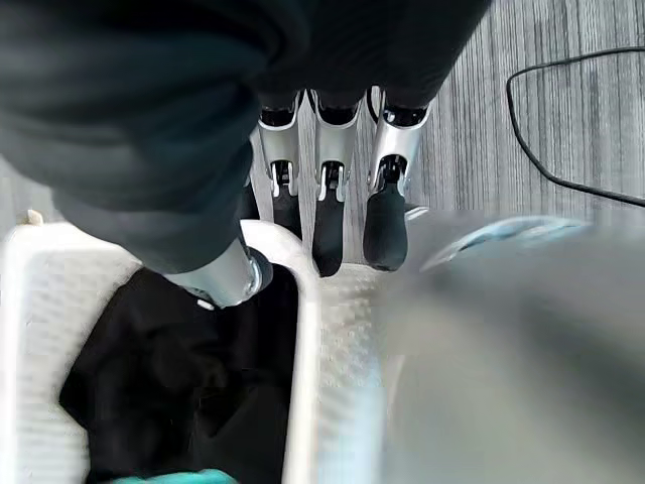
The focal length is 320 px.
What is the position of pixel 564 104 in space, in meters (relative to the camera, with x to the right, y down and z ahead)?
(0.504, -0.299, 0.620)

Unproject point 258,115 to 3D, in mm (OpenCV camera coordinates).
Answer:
(-9, -27, 61)

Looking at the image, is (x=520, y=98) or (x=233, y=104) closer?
(x=233, y=104)

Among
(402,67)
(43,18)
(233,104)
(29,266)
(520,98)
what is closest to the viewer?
(43,18)

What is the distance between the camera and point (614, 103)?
1.959 ft

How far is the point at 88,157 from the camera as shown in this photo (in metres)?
0.04

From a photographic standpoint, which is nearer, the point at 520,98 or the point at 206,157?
the point at 206,157

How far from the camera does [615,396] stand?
0.454 feet

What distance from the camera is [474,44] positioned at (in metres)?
0.63

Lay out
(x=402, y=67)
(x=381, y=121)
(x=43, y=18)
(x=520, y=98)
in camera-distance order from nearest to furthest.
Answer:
(x=43, y=18), (x=402, y=67), (x=381, y=121), (x=520, y=98)

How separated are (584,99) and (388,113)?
0.75 metres

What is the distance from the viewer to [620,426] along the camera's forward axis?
130 millimetres

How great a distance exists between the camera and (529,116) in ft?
2.09

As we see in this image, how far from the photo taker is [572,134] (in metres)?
0.62

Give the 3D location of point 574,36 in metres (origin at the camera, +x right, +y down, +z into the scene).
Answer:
(0.510, -0.419, 0.595)

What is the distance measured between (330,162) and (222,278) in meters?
0.09

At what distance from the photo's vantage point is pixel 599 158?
0.62m

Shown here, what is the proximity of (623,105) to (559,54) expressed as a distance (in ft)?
0.50

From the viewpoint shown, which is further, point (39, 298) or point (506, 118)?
point (506, 118)

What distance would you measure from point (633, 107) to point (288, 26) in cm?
85.8

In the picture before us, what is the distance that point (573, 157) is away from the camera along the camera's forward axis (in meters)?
0.63

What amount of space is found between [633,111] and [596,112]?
6.4 cm

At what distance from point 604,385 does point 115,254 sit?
11.82 inches
